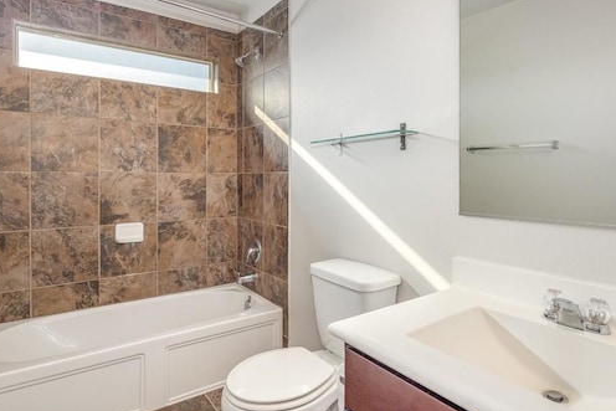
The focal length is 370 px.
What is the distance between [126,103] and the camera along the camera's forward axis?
2.65 metres

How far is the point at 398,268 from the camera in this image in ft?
5.17

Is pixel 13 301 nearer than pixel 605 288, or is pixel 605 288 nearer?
pixel 605 288

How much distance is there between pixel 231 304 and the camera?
2.95 m

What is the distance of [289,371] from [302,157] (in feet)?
3.83

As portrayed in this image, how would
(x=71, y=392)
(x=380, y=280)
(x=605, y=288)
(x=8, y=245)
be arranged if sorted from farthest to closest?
(x=8, y=245), (x=71, y=392), (x=380, y=280), (x=605, y=288)

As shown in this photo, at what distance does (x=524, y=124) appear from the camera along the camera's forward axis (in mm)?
1126

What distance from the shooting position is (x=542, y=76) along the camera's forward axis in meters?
1.07

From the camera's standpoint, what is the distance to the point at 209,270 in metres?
3.05

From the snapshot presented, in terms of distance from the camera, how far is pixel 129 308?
2.72 meters

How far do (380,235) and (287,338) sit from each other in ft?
3.92

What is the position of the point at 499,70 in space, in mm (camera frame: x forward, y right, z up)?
(1174, 647, 456)

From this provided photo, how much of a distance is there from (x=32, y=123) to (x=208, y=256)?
4.64 ft

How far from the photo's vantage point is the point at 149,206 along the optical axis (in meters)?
2.77

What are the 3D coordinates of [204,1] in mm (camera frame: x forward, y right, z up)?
(2729, -753, 1503)

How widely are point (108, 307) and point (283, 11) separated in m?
2.28

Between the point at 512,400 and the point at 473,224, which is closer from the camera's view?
the point at 512,400

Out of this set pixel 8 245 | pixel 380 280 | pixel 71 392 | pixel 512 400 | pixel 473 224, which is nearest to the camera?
pixel 512 400

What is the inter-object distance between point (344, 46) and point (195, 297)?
6.89 feet

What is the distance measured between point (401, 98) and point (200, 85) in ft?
6.44

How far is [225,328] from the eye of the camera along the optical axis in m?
2.38

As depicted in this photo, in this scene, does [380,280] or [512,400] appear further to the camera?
[380,280]

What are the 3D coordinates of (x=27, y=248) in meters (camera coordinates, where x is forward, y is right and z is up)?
(2.45, -1.69, -0.25)
